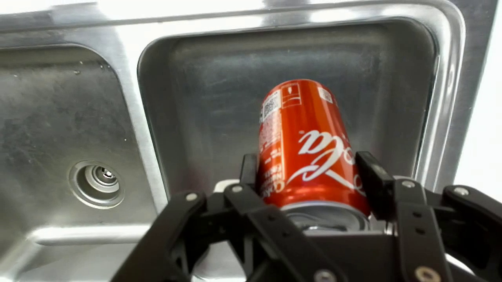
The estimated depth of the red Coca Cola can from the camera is fifteen centimetres.
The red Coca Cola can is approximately five centimetres in width.
